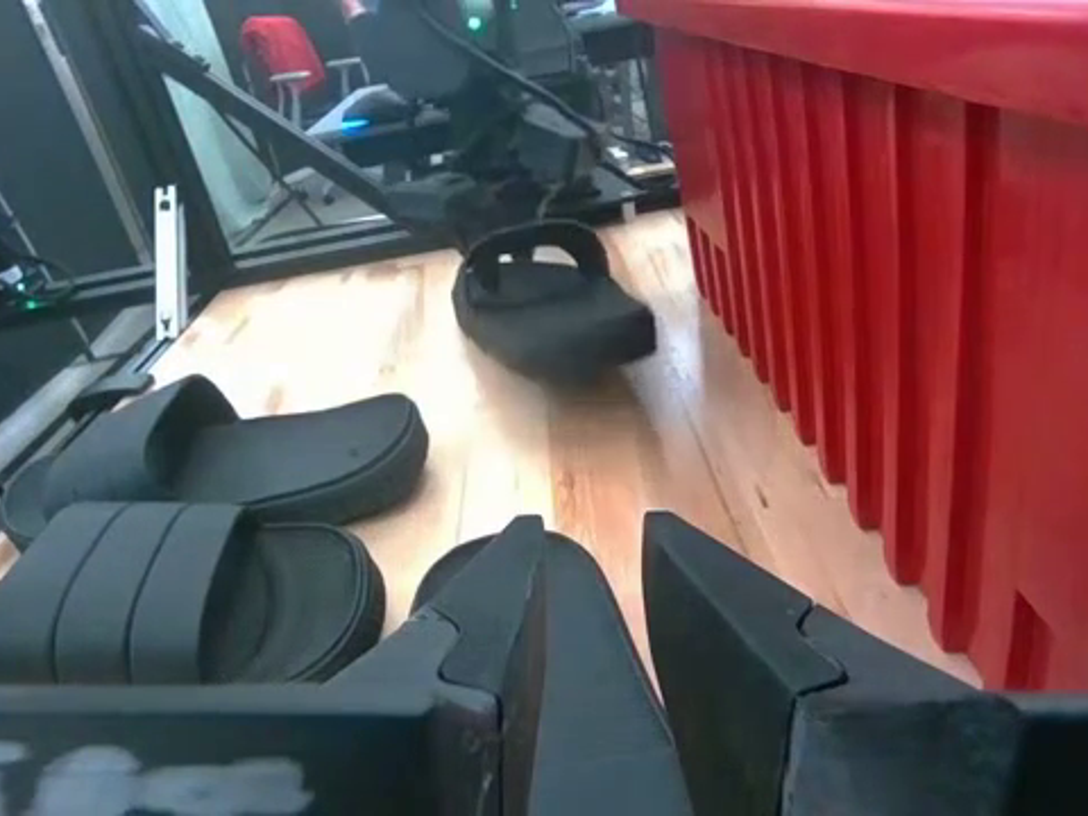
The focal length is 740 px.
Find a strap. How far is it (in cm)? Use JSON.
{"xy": [119, 463], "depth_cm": 35.4}
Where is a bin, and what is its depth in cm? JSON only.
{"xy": [964, 189], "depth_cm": 15.2}
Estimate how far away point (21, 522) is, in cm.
35.1
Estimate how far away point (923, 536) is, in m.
0.24
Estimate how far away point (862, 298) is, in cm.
22.7
